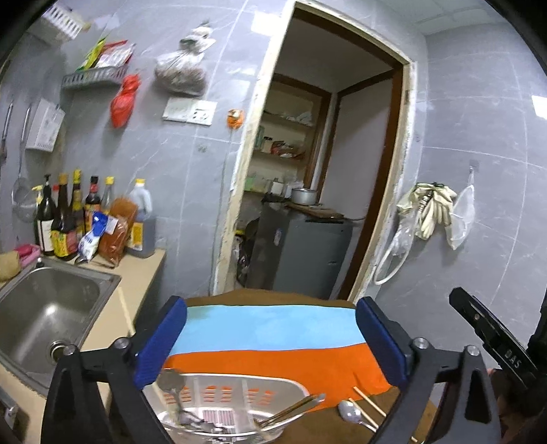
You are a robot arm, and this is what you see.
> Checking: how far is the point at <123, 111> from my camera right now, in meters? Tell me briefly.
Measured from the camera, the point at <123, 111> is 0.490m away.
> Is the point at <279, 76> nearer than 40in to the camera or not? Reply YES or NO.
NO
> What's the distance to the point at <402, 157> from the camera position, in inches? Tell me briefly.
The z-distance from the camera to the point at <402, 157> is 34.5in.
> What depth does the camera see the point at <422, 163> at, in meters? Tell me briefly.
The point at <422, 163> appears at a camera distance of 0.867m.
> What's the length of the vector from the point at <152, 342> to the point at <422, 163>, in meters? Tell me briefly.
The vector from the point at <152, 342> to the point at <422, 163> has a length of 1.186m.
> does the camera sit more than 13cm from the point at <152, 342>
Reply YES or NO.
NO
